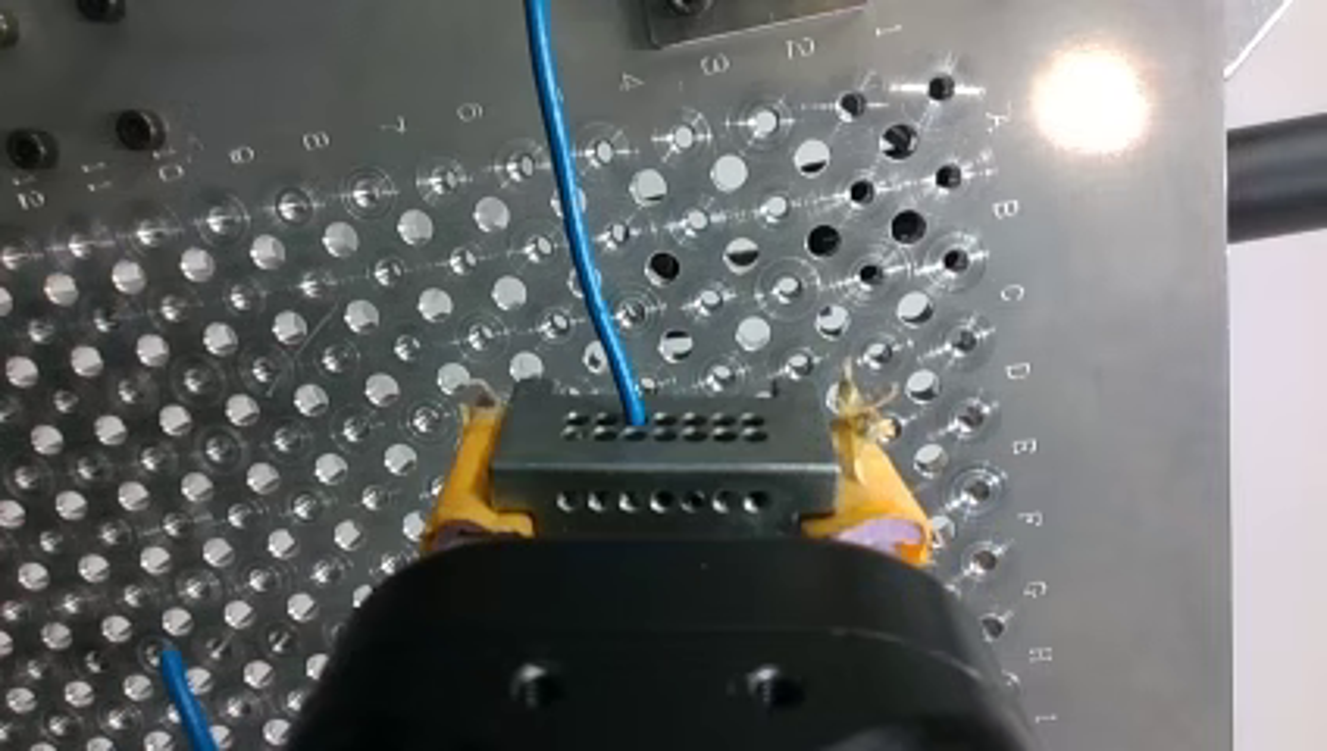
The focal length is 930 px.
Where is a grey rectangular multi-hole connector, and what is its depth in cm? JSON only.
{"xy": [721, 470], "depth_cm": 11.1}
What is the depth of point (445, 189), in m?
0.235
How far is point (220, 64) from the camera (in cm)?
23.2
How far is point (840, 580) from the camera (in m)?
0.083
